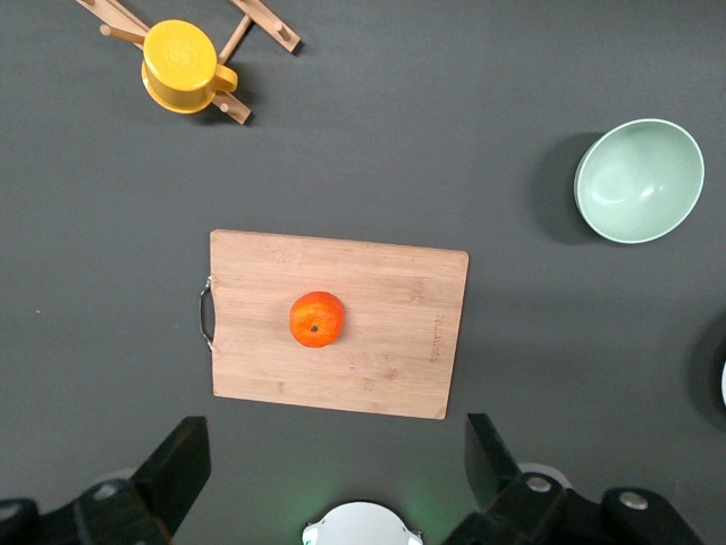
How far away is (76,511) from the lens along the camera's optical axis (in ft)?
0.326

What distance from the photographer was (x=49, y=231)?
58.5 centimetres

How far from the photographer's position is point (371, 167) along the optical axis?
0.542 m

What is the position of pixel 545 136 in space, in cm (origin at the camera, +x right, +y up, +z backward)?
(21.3, 16.8, -52.2)

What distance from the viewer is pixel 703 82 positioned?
0.499 meters

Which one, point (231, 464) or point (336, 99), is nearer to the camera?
point (336, 99)

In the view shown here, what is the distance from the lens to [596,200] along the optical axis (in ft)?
1.731

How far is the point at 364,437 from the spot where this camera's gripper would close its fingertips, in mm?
505

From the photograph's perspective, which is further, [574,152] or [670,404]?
[670,404]

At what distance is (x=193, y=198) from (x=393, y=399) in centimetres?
37.7

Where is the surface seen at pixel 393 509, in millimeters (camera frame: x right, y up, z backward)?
(41, -354, -669)

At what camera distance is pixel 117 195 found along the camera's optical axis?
0.568 meters

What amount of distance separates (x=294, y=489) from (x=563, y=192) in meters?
0.570

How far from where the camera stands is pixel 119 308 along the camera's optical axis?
0.608 metres

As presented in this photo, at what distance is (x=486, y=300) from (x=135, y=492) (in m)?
0.517

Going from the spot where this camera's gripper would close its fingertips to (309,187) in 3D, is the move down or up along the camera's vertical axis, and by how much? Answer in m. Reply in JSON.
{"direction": "up", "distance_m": 0.175}

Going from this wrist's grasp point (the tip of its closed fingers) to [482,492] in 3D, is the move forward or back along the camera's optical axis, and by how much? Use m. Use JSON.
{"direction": "back", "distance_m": 0.036}

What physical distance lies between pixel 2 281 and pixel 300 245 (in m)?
0.426

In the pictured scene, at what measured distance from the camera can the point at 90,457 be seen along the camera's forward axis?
0.675 metres

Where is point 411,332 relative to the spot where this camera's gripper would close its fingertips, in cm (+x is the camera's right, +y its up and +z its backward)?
(6.9, -1.0, -41.7)

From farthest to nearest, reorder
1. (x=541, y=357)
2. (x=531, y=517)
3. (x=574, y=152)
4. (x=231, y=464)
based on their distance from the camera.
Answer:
(x=231, y=464) > (x=541, y=357) > (x=574, y=152) > (x=531, y=517)

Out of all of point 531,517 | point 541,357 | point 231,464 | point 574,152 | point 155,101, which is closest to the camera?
point 531,517

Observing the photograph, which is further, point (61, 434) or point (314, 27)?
point (61, 434)

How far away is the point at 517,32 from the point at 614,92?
0.132m

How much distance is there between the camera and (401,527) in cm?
66.8

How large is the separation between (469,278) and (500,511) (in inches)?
19.35

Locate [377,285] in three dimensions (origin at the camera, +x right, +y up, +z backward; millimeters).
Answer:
(14, -11, -567)
